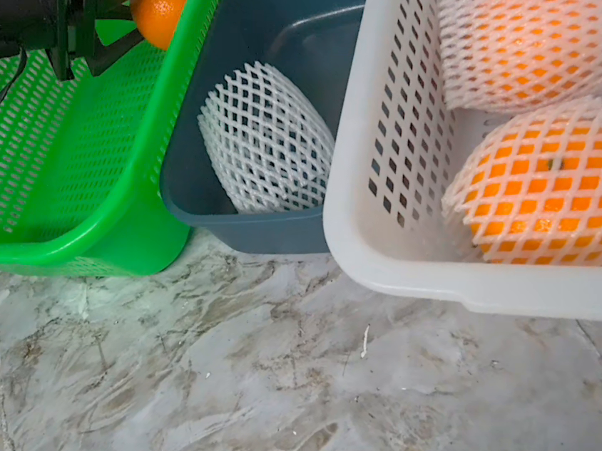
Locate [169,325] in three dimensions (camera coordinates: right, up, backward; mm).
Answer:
(-95, -70, -350)

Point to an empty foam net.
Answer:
(266, 140)

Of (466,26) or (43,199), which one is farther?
(43,199)

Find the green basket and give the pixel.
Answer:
(34,244)

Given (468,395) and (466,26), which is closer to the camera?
(468,395)

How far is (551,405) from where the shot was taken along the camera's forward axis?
22.4 centimetres

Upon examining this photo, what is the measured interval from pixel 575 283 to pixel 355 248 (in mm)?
79

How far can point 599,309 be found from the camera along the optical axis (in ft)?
0.474

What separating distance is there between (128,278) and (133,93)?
0.198 metres

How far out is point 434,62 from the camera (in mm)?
288

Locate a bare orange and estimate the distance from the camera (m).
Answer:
[162,5], 0.392 m

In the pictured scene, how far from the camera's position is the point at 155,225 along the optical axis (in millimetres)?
332

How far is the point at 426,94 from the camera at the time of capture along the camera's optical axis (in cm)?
27.5

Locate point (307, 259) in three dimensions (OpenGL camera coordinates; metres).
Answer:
(0.005, -0.023, -0.329)

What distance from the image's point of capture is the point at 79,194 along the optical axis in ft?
1.520

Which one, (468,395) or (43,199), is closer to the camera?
(468,395)

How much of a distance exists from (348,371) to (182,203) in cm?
14.4

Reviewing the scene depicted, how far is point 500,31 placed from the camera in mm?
259

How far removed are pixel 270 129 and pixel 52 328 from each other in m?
0.249

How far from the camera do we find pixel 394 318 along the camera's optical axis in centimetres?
28.0
